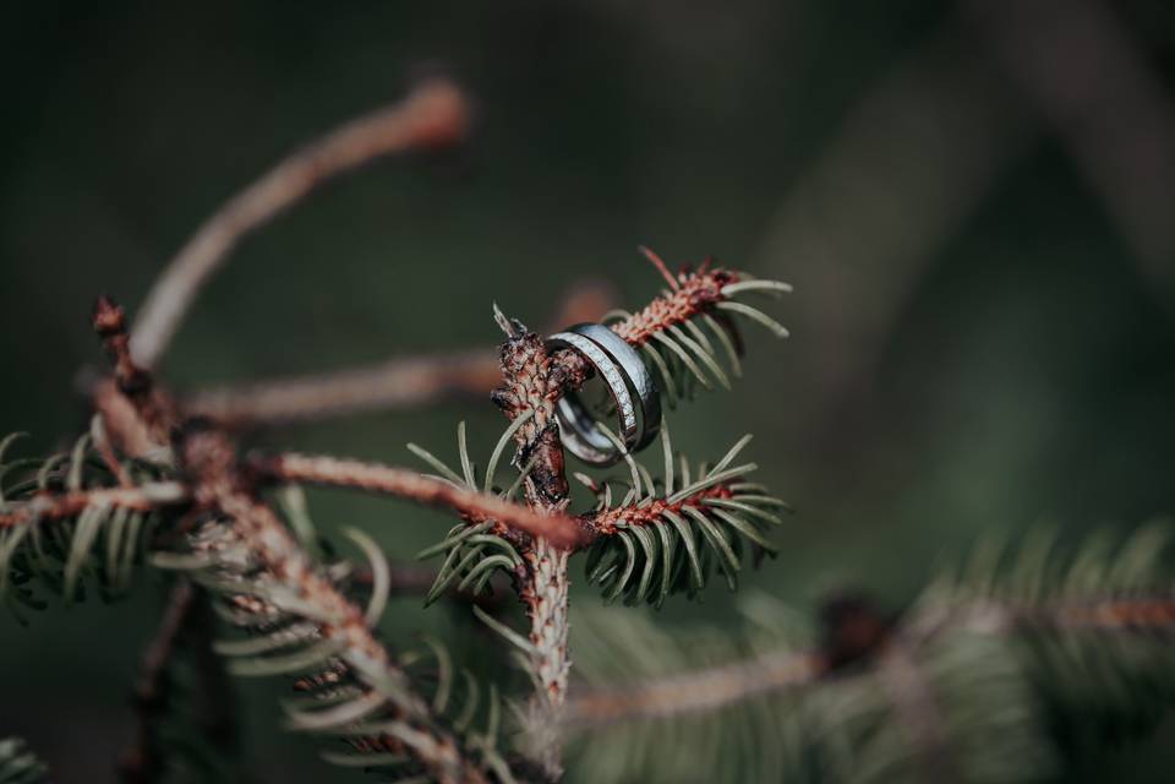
The pair of stacked rings seen at (621, 391) and the evergreen sprig seen at (678, 527) sit about 20 mm from each other.
A grasp on the pair of stacked rings seen at (621, 391) requires a jaw opening of about 17 mm.
The camera is separated from the pair of stacked rings seen at (621, 391) by 188 mm.
The true width of the evergreen sprig seen at (678, 527) is 21 mm.
